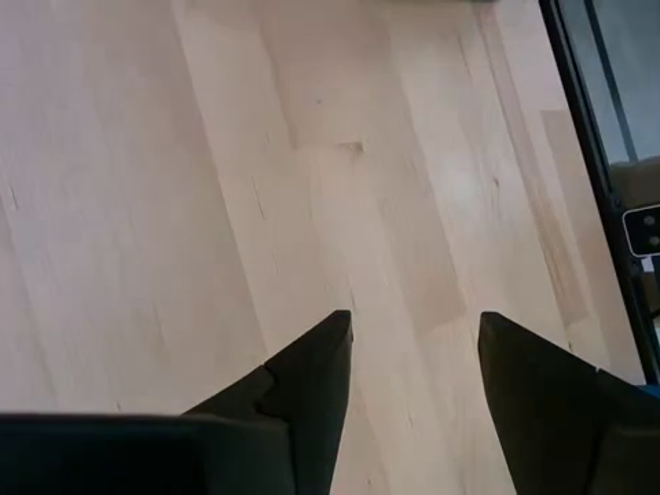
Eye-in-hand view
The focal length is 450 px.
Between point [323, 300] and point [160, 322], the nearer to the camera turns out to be point [160, 322].
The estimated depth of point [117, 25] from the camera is 24 centimeters.
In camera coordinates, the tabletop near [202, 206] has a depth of 24 centimeters.
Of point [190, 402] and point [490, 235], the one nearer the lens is point [190, 402].
